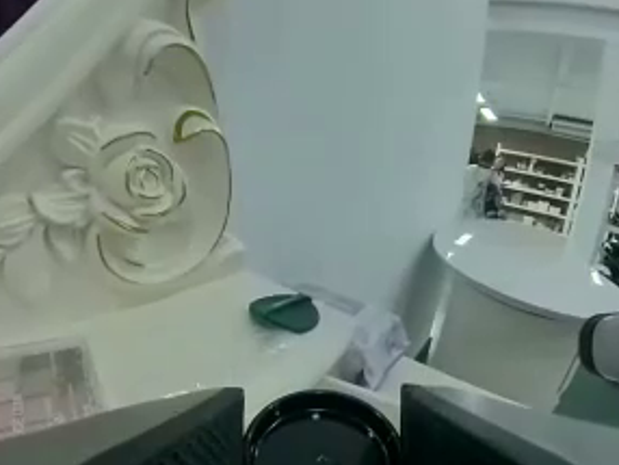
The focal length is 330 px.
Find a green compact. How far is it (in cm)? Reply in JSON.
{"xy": [284, 312], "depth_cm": 24.3}
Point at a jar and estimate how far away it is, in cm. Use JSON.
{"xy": [321, 463], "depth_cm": 8.6}
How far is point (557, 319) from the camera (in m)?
0.621
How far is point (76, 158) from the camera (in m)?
0.171
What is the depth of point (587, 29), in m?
2.182
